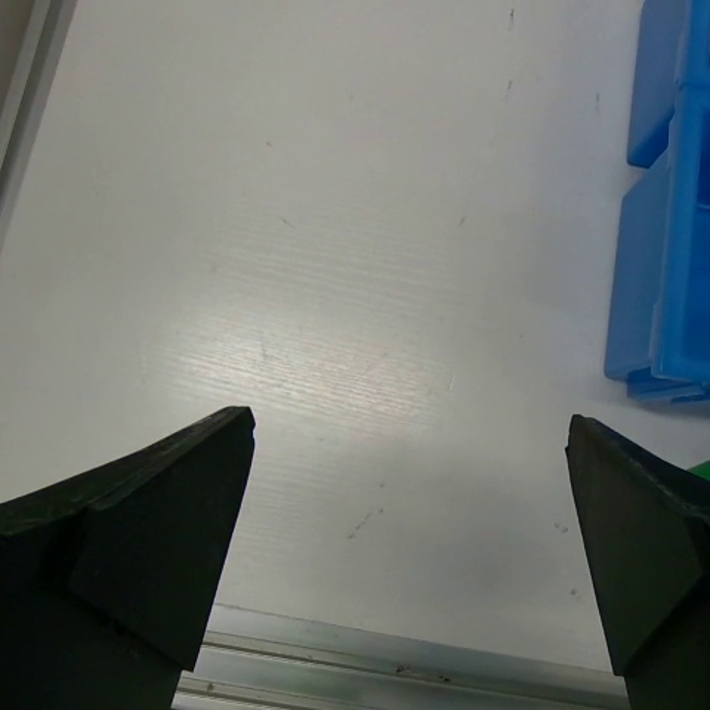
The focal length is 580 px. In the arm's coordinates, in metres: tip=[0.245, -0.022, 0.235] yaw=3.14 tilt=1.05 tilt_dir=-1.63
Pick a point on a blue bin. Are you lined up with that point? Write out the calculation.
Blue bin: pixel (641, 281)
Going straight down, the gripper lands at: (389, 445)
Offset right in the image: about 0.143 m
Offset up in the image: about 0.093 m
Image right, in the arm's axes = (cos(yaw), sin(yaw)) = (cos(3.14), sin(3.14)) = (-1.000, 0.002)
Image up, in the arm's axes = (-sin(yaw), cos(yaw)) = (-0.002, -1.000)
Move = offset right * image right + offset up * image up = 0.143 * (-1.000, 0.002) + 0.093 * (-0.002, -1.000) = (-0.143, -0.093) m
Goal = tip + move = (0.245, -0.022) + (-0.143, -0.093) = (0.102, -0.115) m
Distance to move = sqrt((-0.143)^2 + (-0.093)^2) = 0.171 m
Lined up (within 0.02 m)? 0.171 >= 0.02, so no
